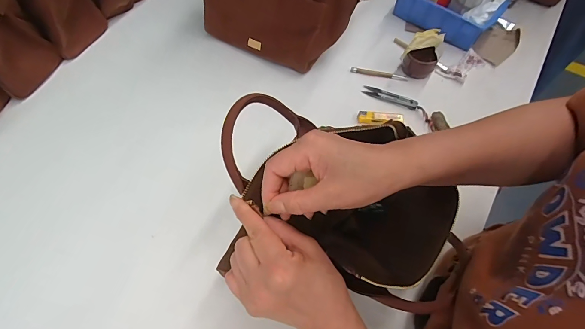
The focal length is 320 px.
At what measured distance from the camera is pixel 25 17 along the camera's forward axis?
0.561 metres

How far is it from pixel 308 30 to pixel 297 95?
115mm

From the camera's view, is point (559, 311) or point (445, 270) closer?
point (559, 311)

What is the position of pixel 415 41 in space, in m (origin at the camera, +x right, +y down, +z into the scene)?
(0.225, -0.227, 0.595)

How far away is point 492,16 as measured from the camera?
0.662m

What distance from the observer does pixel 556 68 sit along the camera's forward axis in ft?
4.027

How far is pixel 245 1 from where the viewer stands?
574 mm

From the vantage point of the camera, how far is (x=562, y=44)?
112.5 centimetres

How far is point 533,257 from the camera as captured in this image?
0.251 m

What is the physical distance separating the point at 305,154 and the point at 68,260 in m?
0.407

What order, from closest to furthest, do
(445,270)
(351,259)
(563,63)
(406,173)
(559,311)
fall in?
(559,311)
(406,173)
(351,259)
(445,270)
(563,63)

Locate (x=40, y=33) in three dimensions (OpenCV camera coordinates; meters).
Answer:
(-0.465, -0.242, 0.582)

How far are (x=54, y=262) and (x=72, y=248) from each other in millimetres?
27

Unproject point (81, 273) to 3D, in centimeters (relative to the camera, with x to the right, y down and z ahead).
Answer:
(-29.2, 15.1, 44.6)

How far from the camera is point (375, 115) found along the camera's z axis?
0.580 meters

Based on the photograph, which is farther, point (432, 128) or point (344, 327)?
point (432, 128)

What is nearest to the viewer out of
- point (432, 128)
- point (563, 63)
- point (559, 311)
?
point (559, 311)

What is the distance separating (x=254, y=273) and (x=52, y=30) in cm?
61.8

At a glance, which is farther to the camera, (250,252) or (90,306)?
(90,306)

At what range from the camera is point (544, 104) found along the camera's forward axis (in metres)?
0.327

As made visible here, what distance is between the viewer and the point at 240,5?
1.909ft

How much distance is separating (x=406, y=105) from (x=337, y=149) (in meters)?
0.395

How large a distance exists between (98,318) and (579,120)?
57.8cm
